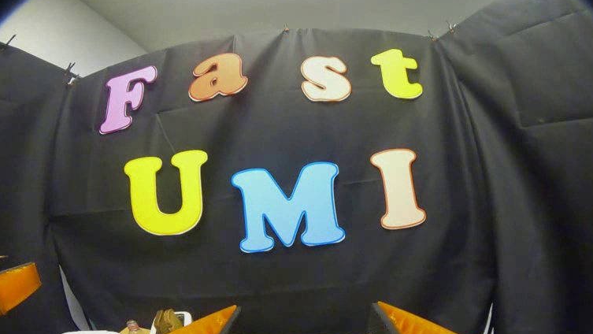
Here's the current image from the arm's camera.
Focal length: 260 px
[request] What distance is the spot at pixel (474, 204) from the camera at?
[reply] The spot at pixel (474, 204) has a depth from the camera of 77.0 cm.
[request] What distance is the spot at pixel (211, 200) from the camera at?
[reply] The spot at pixel (211, 200) has a depth from the camera of 82.4 cm.
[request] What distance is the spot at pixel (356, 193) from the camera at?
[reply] The spot at pixel (356, 193) has a depth from the camera of 82.8 cm.
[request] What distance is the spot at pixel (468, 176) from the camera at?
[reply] The spot at pixel (468, 176) has a depth from the camera of 80.7 cm.
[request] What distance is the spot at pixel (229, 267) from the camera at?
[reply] The spot at pixel (229, 267) has a depth from the camera of 77.2 cm.
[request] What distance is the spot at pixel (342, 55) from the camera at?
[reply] The spot at pixel (342, 55) has a depth from the camera of 99.8 cm.
